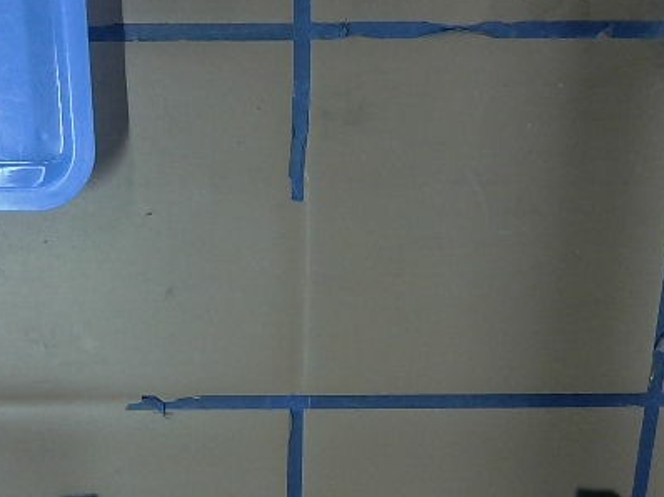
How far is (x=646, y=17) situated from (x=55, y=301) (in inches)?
15.75

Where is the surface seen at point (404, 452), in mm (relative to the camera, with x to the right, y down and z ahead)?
(49, 139, 534)

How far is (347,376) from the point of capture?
0.515 metres

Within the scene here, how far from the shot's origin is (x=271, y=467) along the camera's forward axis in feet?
1.743

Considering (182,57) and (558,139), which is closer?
(182,57)

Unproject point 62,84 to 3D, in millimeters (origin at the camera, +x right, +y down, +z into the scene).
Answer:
(-158, -96, 441)

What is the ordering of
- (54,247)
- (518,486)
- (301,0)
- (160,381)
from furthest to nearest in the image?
(518,486), (160,381), (54,247), (301,0)

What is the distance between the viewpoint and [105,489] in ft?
1.731

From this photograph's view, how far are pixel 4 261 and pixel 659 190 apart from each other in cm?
41.3

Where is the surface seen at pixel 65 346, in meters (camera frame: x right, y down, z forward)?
(-0.174, 0.064, 0.495)

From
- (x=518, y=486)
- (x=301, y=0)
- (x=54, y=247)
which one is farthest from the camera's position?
(x=518, y=486)

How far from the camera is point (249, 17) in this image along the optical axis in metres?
0.443

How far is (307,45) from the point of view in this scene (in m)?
0.451

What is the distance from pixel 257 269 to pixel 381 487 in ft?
0.591

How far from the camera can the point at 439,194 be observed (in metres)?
0.483

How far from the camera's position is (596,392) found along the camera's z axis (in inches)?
20.93

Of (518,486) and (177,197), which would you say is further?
(518,486)

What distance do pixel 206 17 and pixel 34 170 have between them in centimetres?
13.8

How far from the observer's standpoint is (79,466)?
0.521 metres

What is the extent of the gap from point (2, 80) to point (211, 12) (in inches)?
5.13

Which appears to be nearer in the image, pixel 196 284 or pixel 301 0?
pixel 301 0

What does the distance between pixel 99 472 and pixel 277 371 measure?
144 mm

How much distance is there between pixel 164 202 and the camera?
472 mm
